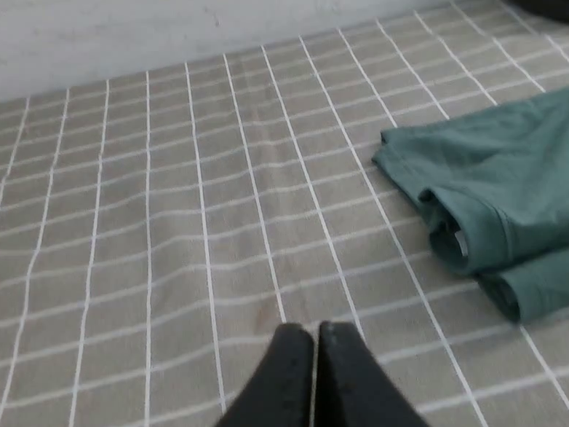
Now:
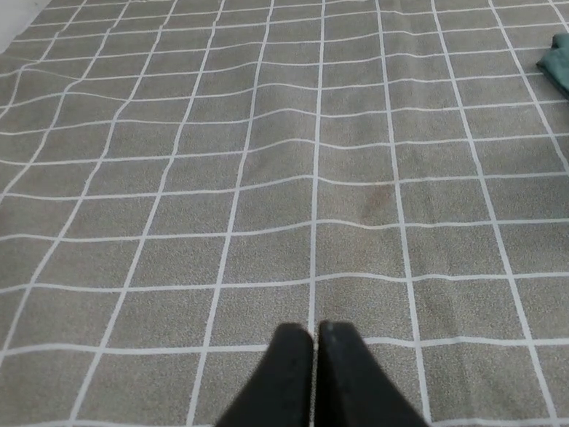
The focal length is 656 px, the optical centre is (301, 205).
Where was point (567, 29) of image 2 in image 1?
[392, 120]
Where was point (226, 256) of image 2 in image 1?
[149, 392]
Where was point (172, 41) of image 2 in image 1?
[65, 182]
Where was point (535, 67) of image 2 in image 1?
[371, 162]
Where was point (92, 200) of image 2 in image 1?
[24, 360]
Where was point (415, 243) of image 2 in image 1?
hidden
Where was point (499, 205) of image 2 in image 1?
[357, 298]
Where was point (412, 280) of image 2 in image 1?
hidden
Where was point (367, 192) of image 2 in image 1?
[255, 306]
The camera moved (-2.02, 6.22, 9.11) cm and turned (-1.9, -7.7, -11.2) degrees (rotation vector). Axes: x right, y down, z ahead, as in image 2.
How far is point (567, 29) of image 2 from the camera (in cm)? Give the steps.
Same point in image 1: (392, 120)
Lens distortion: small
With the camera's turn undone = (392, 120) rotated by (1.9, 7.7, 11.2) degrees = (502, 124)
Disparity in y = 124 - 29 = 95 px
Pixels from centre = 124 - 205 = -81 px
Depth = (focal length * move down - pixels from centre * move ahead) / disparity = (656 * 6.22 - (-81) * 9.11) / 95 = (4080.32 - (-737.91)) / 95 = 4818.23 / 95 = 50.7 cm
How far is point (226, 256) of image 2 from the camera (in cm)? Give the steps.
Same point in image 1: (149, 392)
Lens distortion: small
With the camera's turn undone = (149, 392) rotated by (1.9, 7.7, 11.2) degrees = (210, 341)
Disparity in y = 341 - 256 = 85 px
Pixels from centre = 341 - 205 = 136 px
Depth = (focal length * move down - pixels from centre * move ahead) / disparity = (656 * 6.22 - 136 * 9.11) / 85 = (4080.32 - 1238.96) / 85 = 2841.36 / 85 = 33.4 cm
